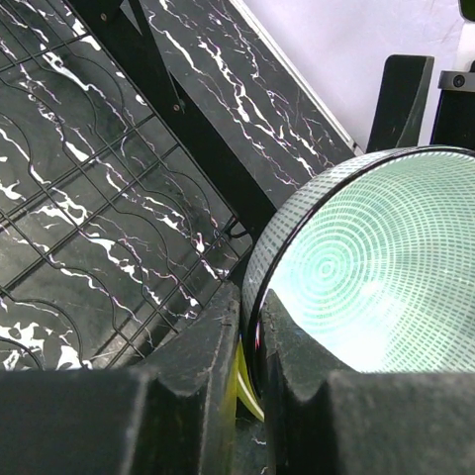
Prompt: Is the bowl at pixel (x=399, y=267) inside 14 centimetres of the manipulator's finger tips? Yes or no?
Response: Yes.

